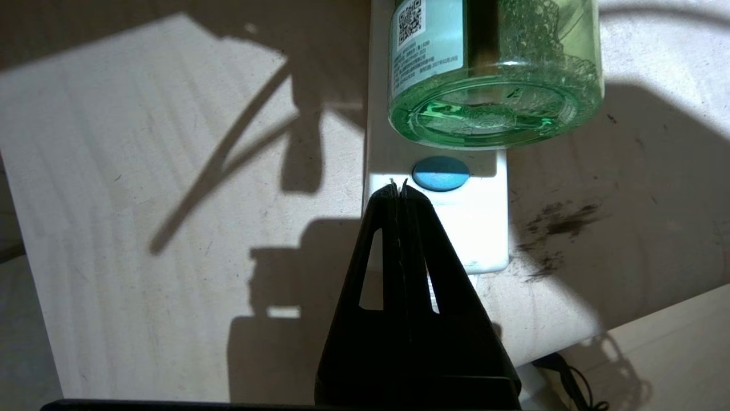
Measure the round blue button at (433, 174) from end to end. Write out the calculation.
Real size ≈ 2.3 cm
Opposite edges: (410, 174), (469, 174)
Size in pixels = 469 − 410 = 59 px
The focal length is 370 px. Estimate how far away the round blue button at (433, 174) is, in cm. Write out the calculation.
Distance = focal length × real size / size in pixels = 370 × 2.3 / 59 = 14.4 cm
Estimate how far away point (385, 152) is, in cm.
14.7
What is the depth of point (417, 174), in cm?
14.3
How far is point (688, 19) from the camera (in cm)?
18.5
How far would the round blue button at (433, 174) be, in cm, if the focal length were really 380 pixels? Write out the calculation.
Distance = focal length × real size / size in pixels = 380 × 2.3 / 59 = 14.8 cm
